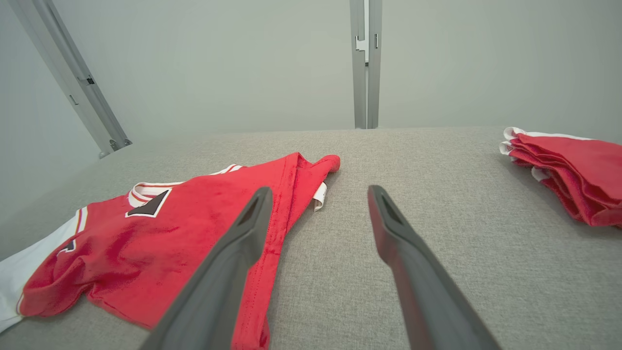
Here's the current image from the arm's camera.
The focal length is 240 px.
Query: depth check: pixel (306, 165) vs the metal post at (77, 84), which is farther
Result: It's the metal post at (77, 84).
